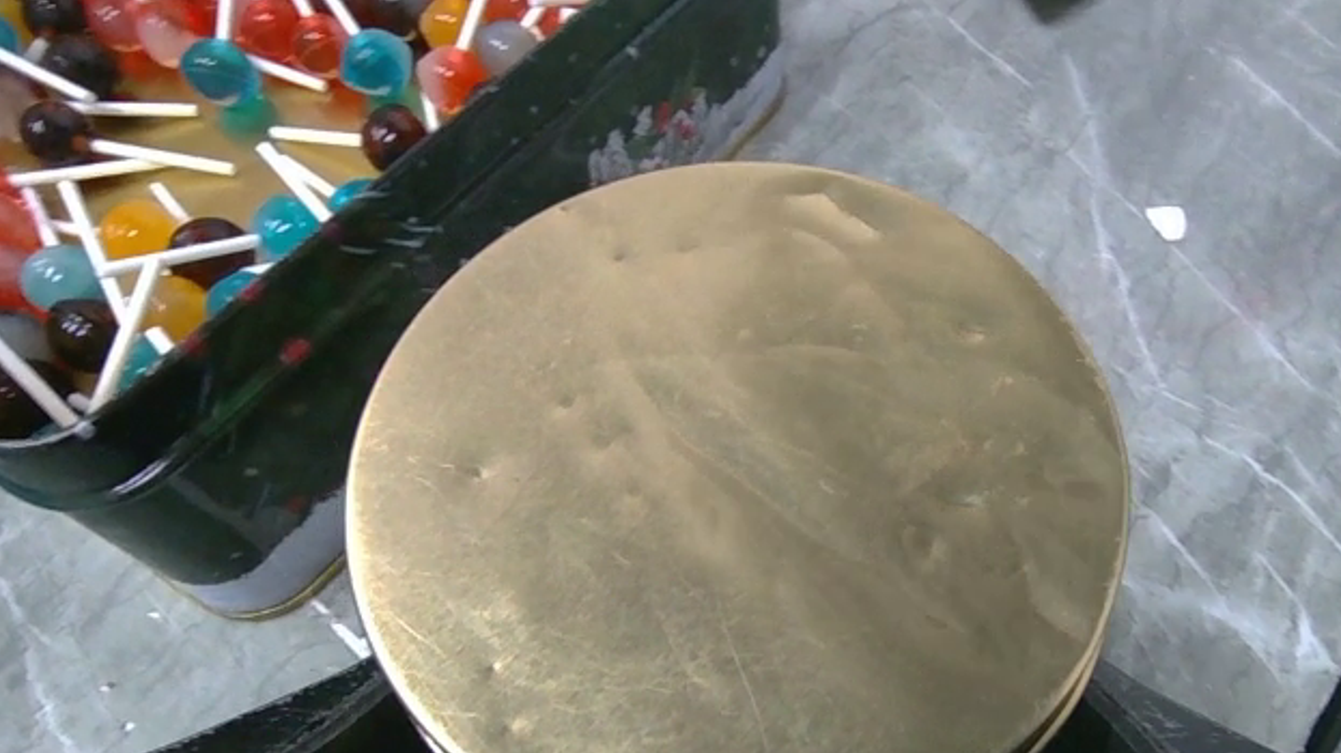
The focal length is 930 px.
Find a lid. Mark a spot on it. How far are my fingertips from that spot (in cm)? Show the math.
Where the fingertips would meet: pixel (760, 627), depth ≈ 14.9 cm
Lid: pixel (739, 491), depth ≈ 9.2 cm
Ahead = object depth − fingertip depth = 9.2 − 14.9 = -5.7 cm
Right of the fingertips ≈ 0.0 cm
Down from the fingertips ≈ -2.0 cm
Total distance = √(ahead² + right² + down²) = √((-5.7)² + 0.0² + (-2.0)²) = 6.0 cm
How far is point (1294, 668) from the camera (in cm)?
15.5
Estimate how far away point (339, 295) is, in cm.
13.4
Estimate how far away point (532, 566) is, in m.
0.088
